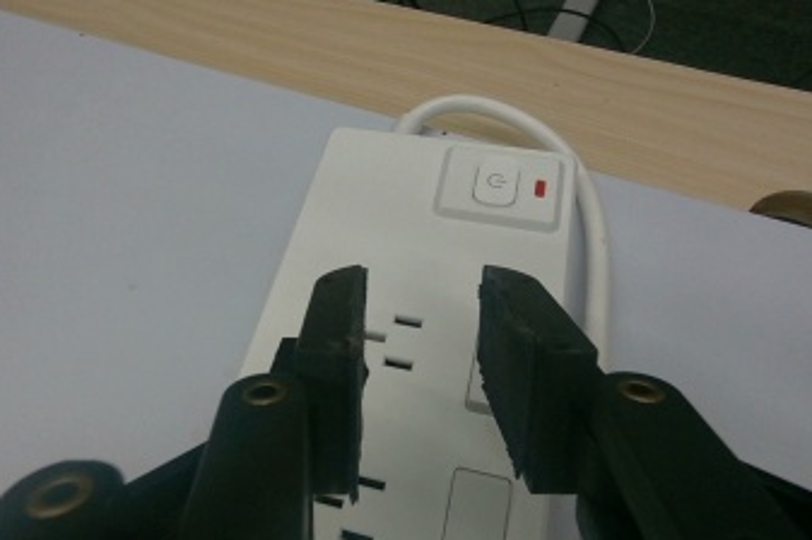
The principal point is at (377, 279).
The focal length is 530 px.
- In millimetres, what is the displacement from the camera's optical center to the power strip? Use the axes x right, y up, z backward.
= (15, 22, -166)
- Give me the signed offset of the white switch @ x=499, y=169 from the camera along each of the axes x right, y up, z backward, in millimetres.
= (39, 35, -168)
